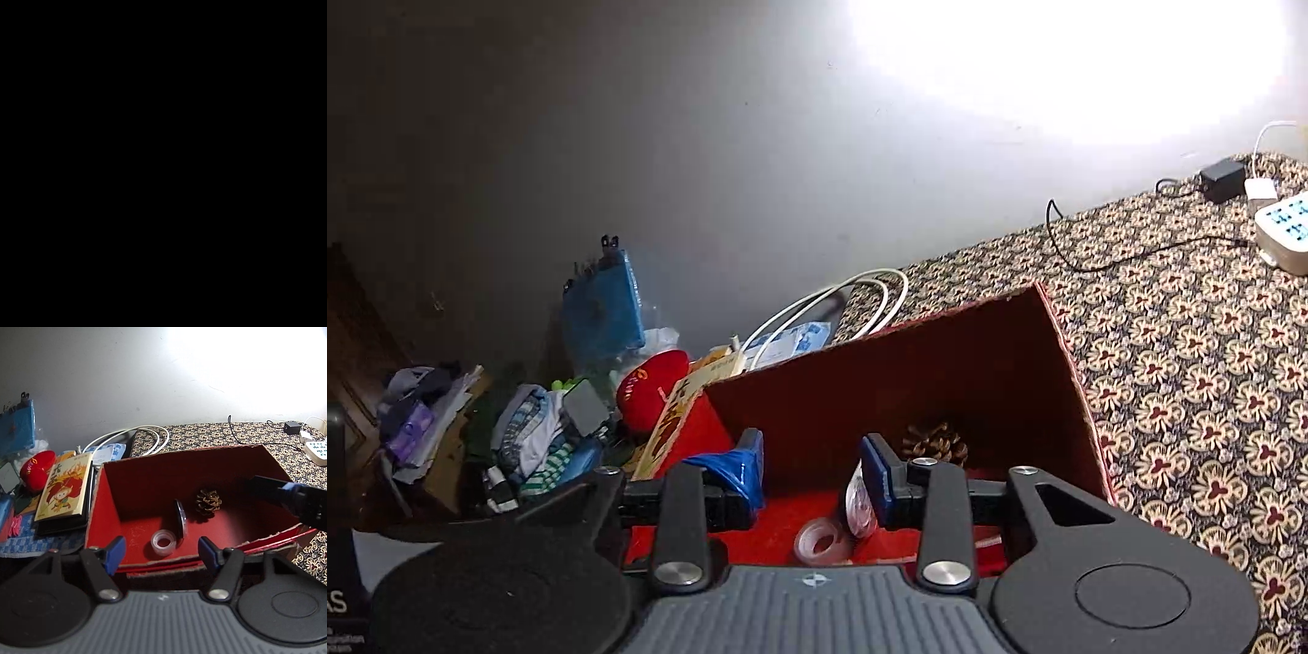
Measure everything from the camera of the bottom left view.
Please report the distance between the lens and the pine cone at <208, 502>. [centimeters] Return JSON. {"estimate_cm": 32.2}
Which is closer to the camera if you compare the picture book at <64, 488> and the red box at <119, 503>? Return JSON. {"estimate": "red box"}
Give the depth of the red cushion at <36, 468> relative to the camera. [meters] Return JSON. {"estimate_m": 0.467}
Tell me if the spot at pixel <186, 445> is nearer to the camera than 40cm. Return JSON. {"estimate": false}
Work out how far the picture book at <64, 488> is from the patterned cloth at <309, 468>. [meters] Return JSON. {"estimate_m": 0.662}
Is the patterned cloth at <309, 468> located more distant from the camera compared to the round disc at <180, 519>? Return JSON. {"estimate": true}
